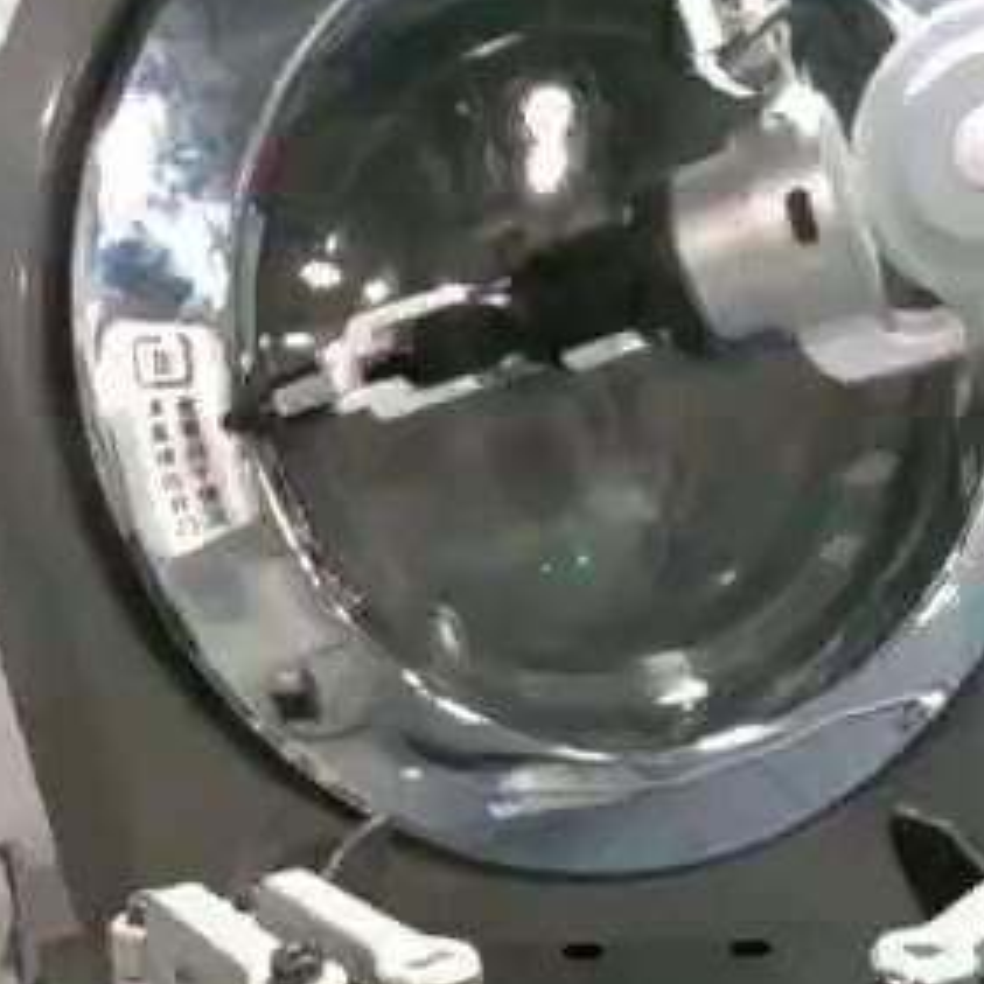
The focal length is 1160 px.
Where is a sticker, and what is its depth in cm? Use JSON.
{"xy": [162, 362], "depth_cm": 51.4}
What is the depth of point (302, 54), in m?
0.514
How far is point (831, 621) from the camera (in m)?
0.678
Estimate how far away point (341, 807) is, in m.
0.576
